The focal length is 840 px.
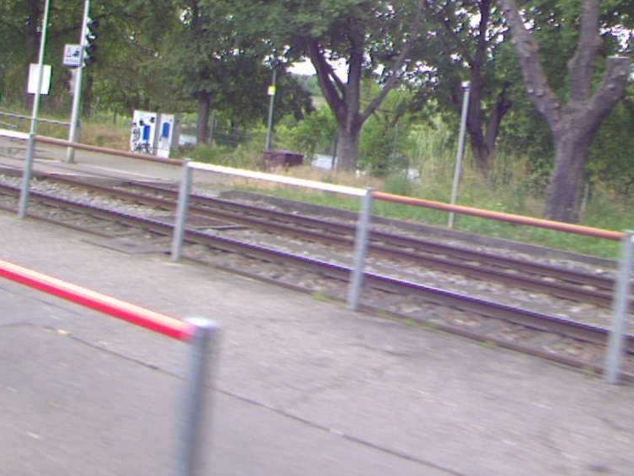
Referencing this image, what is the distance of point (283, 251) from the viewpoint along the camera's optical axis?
1116 cm

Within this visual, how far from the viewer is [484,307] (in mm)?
8478

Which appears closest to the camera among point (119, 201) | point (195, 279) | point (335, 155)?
point (195, 279)

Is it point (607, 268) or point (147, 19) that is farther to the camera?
point (147, 19)

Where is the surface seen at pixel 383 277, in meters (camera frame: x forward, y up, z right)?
(9.32, -0.42, 0.75)

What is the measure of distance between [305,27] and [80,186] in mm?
6400

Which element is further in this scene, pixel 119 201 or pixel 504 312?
pixel 119 201

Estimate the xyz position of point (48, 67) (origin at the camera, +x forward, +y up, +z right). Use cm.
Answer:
(3105, 601, -976)

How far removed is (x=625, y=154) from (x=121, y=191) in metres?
12.0

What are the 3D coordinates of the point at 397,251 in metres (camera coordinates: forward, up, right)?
(13.14, -0.19, 1.27)

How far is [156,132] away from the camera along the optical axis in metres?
26.2

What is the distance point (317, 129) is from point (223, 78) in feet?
101

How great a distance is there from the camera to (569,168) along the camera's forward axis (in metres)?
13.6

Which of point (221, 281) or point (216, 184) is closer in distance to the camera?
point (221, 281)

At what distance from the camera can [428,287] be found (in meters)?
9.54

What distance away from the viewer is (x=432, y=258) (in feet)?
37.2

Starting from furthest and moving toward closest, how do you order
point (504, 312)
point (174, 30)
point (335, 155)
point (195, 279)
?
point (174, 30), point (335, 155), point (504, 312), point (195, 279)

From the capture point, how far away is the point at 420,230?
1423 centimetres

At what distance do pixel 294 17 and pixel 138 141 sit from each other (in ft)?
28.5

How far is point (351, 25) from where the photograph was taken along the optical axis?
2015 centimetres

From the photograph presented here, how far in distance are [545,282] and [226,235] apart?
4.48m

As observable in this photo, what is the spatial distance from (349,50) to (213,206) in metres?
6.60

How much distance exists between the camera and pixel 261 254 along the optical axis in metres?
10.5
